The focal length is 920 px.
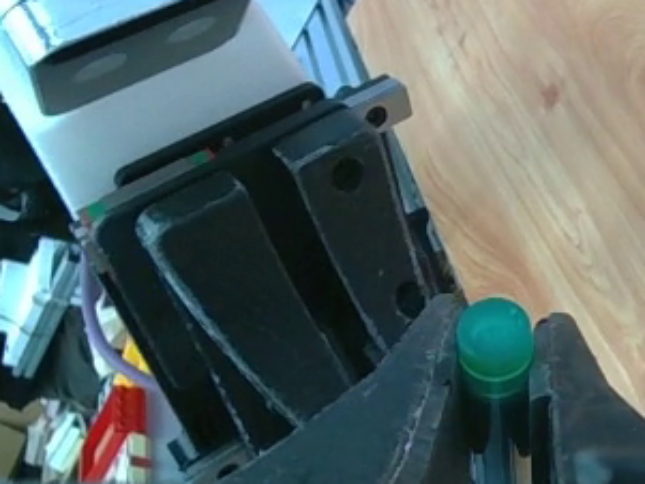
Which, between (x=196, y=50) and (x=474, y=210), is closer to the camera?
(x=196, y=50)

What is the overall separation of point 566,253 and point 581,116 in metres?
0.075

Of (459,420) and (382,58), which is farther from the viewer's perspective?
(382,58)

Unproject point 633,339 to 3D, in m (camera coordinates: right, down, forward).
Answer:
(0.134, 0.043, 0.383)

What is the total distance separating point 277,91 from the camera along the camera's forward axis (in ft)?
0.698

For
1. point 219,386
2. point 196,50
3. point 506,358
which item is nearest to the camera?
point 506,358

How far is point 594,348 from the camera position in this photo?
404 millimetres

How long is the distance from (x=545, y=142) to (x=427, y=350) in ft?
1.275

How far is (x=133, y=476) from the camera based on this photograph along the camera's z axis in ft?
3.021

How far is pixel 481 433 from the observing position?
12.7 centimetres

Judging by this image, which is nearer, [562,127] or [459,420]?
[459,420]

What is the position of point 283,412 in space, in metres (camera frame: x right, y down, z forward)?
(-0.007, 0.037, 0.207)

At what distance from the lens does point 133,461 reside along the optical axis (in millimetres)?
933

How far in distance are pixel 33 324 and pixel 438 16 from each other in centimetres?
108.3

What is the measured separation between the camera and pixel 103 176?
8.06 inches

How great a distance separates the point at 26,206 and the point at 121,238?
0.084m

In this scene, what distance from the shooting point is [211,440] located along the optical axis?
0.240 metres

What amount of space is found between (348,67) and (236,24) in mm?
593

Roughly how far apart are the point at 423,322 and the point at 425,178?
47.6cm

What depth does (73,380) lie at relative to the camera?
1835 mm

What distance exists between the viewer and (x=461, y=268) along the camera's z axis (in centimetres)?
53.0

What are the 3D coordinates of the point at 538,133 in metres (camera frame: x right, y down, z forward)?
(0.119, -0.059, 0.493)

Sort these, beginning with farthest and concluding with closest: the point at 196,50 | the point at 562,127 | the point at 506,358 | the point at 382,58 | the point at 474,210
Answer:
the point at 382,58 > the point at 474,210 > the point at 562,127 > the point at 196,50 > the point at 506,358
